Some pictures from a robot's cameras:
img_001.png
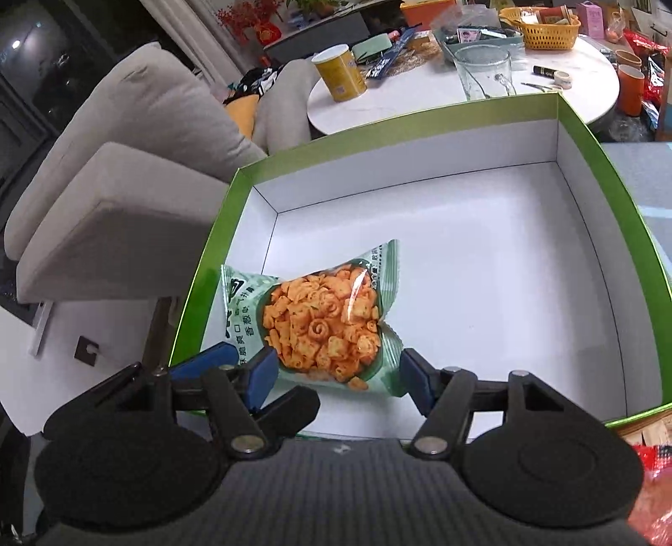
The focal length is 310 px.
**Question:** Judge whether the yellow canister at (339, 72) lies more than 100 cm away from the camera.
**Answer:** no

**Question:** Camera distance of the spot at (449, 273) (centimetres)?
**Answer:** 20.0 cm

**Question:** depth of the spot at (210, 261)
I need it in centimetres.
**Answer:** 22.3 cm

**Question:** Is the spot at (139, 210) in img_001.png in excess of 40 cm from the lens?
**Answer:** no

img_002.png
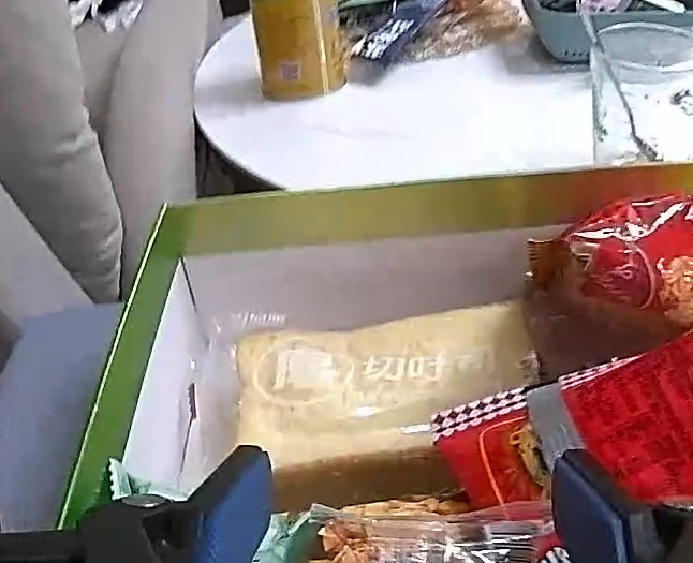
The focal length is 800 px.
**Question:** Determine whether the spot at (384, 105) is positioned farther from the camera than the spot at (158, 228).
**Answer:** yes

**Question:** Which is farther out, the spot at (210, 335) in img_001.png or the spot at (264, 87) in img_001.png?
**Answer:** the spot at (264, 87) in img_001.png

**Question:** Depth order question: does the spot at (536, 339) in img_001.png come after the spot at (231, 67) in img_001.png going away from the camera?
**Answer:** no

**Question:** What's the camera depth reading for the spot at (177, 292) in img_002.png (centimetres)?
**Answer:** 29.0 cm

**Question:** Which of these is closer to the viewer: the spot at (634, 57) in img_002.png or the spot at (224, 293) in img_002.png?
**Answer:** the spot at (224, 293) in img_002.png

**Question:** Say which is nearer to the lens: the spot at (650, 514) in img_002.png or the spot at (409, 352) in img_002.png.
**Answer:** the spot at (650, 514) in img_002.png

